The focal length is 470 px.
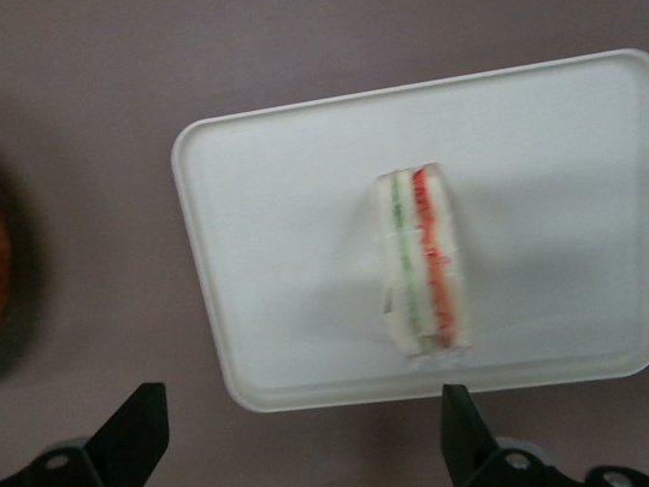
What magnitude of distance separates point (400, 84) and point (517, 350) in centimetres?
24.5

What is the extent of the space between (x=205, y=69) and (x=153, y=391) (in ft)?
0.965

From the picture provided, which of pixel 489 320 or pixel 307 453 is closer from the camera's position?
pixel 489 320

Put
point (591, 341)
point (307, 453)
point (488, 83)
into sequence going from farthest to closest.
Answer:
point (307, 453), point (591, 341), point (488, 83)

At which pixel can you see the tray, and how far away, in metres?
(278, 221), 0.394 metres

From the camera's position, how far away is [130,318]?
436 millimetres

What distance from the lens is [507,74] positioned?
0.343 metres

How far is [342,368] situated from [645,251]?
0.272 m

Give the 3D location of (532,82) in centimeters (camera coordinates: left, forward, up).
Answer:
(-15.6, 34.2, 12.1)

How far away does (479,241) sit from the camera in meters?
0.379

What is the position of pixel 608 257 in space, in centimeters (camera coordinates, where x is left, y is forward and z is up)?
(-23.2, 37.0, -1.1)

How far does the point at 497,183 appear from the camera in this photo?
365 mm

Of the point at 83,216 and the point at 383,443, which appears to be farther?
the point at 383,443

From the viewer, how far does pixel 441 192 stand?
354mm

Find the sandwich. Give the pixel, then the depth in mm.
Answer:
[424,260], 326 mm

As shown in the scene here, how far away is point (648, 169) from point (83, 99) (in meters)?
0.452

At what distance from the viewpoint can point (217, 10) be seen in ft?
1.169

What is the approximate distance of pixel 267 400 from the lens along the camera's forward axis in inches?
17.25

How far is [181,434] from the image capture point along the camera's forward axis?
465 millimetres
